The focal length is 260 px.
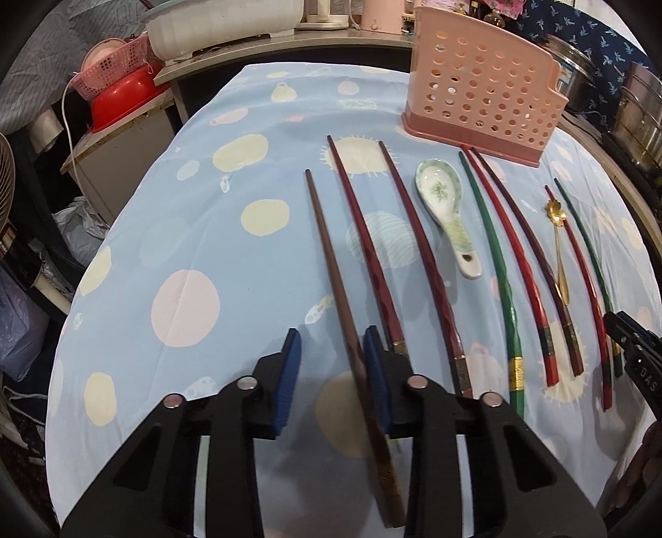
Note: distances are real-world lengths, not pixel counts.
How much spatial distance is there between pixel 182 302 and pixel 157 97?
65.5cm

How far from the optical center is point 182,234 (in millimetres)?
159

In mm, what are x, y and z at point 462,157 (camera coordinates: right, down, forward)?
(131, -111, 213)

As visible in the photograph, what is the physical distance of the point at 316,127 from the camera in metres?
0.234

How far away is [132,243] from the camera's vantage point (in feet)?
0.509

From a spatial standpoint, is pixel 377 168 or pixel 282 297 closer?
pixel 282 297

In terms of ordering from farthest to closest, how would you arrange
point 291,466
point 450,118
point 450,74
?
1. point 450,118
2. point 450,74
3. point 291,466

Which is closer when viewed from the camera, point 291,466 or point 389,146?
point 291,466

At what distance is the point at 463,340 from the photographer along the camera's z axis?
0.410 feet

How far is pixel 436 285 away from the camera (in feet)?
0.462

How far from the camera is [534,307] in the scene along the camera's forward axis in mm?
132

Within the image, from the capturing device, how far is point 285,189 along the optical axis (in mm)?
184

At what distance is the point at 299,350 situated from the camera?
115mm

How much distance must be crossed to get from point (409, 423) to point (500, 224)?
0.175m

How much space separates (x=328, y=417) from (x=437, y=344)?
0.223 ft

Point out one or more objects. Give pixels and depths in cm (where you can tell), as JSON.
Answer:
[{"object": "pink basket", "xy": [117, 67]}, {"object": "pink perforated utensil holder", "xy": [482, 78], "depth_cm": 16.0}, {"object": "white ceramic spoon", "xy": [447, 211], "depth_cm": 16.7}, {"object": "blue dotted tablecloth", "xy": [206, 231], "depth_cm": 16.1}, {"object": "white basin", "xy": [223, 20]}]

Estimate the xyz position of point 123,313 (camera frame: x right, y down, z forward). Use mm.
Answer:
(-137, 29, 124)

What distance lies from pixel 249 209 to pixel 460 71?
9.11 inches
